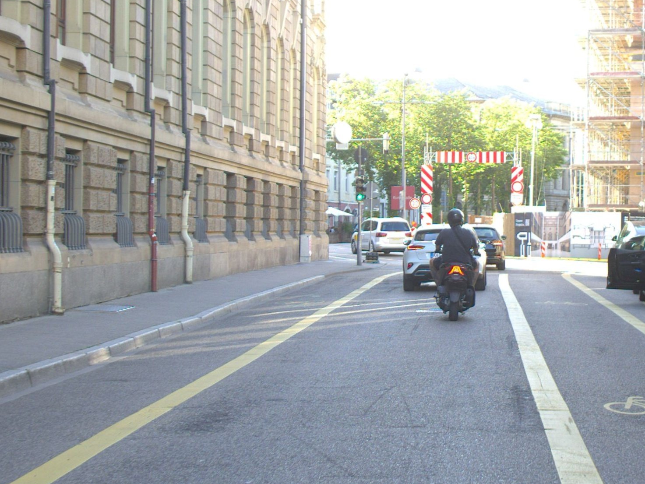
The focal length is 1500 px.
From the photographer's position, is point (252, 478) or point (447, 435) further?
point (447, 435)

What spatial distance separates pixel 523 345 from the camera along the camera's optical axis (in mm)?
18383

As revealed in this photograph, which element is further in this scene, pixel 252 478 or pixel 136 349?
pixel 136 349

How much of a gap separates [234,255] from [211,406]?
1015 inches

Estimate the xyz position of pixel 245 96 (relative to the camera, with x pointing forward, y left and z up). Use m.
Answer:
(40.71, 2.08, 3.92)

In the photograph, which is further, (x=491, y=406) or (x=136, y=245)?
(x=136, y=245)

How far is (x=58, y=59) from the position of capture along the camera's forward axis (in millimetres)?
22545

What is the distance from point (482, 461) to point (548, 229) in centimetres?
5609

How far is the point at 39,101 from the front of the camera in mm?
21421

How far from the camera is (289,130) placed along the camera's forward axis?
50297 mm

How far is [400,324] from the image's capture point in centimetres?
2194

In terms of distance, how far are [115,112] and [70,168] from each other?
2785 mm

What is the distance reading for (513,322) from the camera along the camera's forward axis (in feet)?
73.2

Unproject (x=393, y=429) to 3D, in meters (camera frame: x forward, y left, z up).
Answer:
(10.75, -0.51, -1.34)

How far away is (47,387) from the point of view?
46.0ft

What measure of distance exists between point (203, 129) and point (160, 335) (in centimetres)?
1545

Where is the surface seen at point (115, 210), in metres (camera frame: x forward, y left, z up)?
(26.34, 3.63, 0.54)

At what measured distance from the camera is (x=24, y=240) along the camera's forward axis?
21320 mm

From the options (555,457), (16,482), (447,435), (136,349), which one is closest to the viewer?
(16,482)

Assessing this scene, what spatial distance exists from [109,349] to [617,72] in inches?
2128

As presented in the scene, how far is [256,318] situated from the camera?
78.2 ft

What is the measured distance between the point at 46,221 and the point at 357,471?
1382 cm

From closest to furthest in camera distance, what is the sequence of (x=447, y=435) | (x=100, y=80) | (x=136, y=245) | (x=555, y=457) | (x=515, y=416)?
1. (x=555, y=457)
2. (x=447, y=435)
3. (x=515, y=416)
4. (x=100, y=80)
5. (x=136, y=245)
